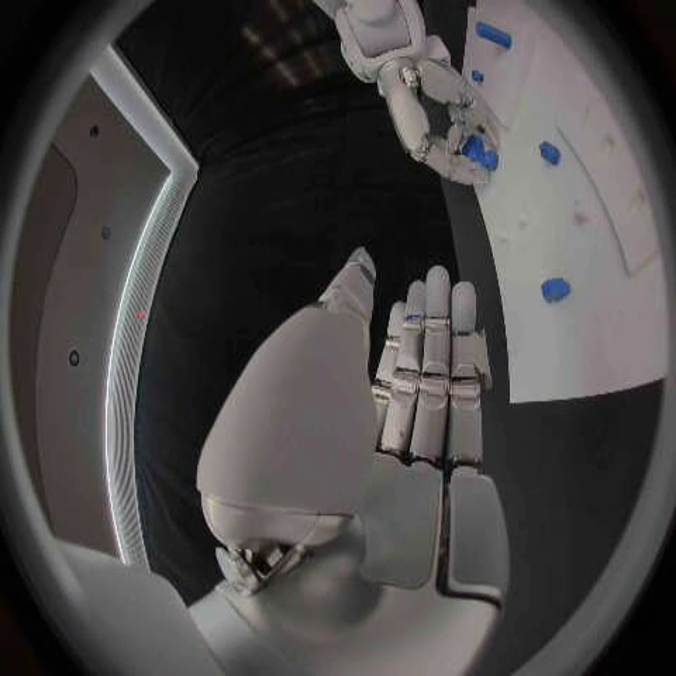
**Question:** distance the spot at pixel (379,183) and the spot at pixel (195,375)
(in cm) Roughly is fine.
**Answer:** 103cm.

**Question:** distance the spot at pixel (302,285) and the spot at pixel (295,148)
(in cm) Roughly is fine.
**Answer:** 75cm.

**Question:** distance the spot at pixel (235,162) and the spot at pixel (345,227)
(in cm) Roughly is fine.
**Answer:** 105cm.

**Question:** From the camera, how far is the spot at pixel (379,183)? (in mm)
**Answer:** 677mm.

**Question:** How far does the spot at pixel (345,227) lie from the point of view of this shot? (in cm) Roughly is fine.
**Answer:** 69cm.

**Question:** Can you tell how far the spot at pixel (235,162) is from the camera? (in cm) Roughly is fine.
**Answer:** 101cm.

